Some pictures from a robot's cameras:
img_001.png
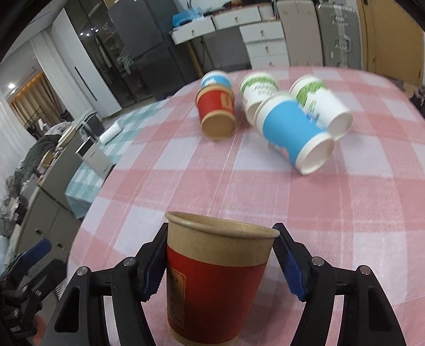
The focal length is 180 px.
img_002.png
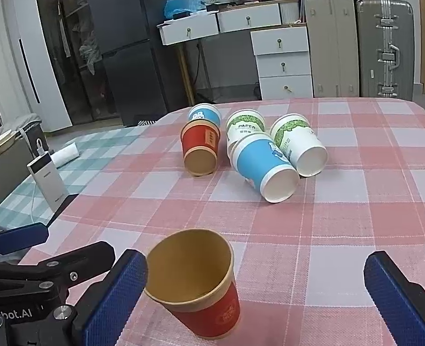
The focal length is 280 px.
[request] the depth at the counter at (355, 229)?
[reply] 28.1 cm
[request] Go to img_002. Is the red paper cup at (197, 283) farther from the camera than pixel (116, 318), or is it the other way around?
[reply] The red paper cup at (197, 283)
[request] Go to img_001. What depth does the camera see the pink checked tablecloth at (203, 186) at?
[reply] 23.2 cm
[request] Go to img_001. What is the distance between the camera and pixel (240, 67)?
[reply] 179.1 cm
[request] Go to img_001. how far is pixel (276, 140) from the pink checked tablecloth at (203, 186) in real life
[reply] 11.0 cm
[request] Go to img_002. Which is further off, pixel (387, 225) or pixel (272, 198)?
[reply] Pixel (272, 198)
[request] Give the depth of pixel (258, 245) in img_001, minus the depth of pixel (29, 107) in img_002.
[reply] -262.8 cm
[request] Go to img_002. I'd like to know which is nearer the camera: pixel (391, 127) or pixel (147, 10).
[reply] Pixel (391, 127)
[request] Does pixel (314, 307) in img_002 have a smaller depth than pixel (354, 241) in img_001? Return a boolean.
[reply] False
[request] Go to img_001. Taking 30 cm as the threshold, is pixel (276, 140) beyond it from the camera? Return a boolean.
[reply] False
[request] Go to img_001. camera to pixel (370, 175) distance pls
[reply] 14.8 cm
